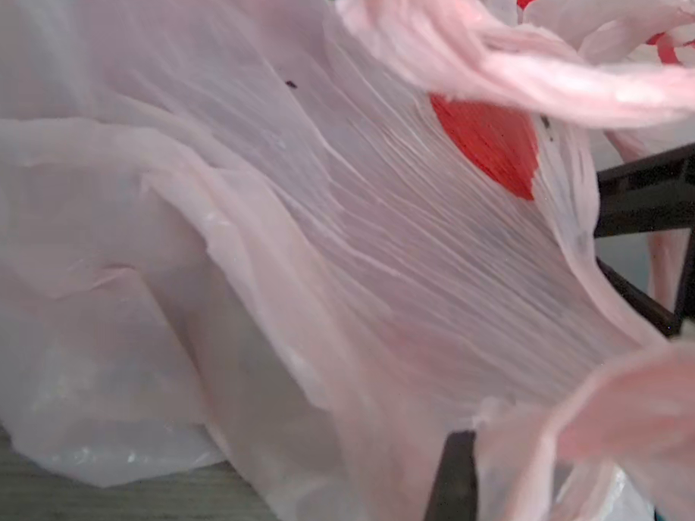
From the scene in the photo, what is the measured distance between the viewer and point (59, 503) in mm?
178

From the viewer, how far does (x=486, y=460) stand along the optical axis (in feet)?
0.28

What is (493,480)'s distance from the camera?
8.1cm

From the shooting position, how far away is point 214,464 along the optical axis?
7.84 inches

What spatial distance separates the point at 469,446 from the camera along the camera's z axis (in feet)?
0.30

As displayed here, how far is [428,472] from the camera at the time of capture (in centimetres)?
11.4

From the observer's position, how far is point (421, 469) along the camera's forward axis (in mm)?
116

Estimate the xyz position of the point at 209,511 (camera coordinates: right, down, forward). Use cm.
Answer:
(-4.0, 7.3, 19.4)

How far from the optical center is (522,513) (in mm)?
71

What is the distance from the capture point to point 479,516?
0.247ft
